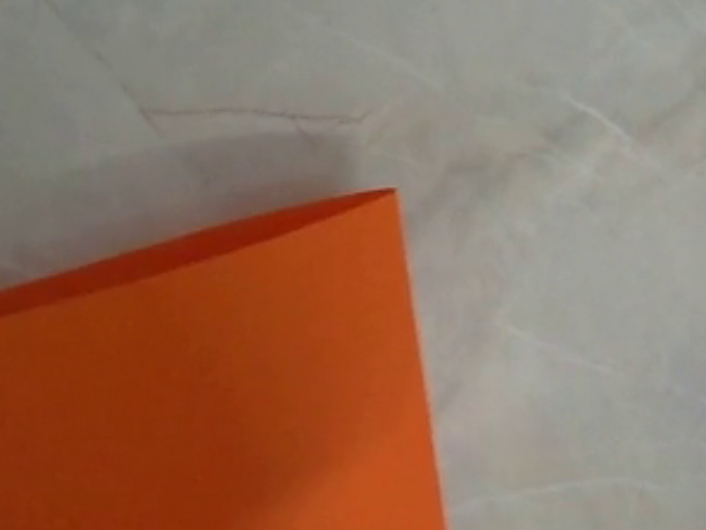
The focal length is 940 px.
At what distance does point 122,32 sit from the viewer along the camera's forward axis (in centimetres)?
9.6

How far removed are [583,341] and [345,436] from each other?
4.7 centimetres

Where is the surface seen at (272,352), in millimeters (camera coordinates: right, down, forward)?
(-9, 10, 110)

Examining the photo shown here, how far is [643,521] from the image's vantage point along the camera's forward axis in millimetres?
166

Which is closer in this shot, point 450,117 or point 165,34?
point 165,34

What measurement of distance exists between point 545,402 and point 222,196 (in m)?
0.065

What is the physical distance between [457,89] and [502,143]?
0.011m

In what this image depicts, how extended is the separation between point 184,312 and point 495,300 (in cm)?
4.9

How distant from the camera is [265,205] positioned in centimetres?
10.8

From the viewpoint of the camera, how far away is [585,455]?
0.499 feet

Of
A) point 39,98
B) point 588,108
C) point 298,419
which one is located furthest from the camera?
point 588,108

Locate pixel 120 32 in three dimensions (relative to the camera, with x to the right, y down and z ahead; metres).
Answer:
(-0.022, -0.023, 0.096)

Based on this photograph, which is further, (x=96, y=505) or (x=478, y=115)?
(x=478, y=115)

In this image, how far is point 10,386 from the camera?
93mm

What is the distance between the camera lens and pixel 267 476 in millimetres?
113

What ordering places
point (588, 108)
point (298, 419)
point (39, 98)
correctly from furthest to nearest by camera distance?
point (588, 108)
point (298, 419)
point (39, 98)

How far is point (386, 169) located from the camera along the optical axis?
0.117m

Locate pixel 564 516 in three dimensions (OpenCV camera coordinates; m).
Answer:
(0.036, 0.042, 0.152)

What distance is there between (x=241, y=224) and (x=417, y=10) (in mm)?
34

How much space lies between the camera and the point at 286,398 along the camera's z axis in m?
0.112

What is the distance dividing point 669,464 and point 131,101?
12.0cm

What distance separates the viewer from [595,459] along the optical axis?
15.4 centimetres
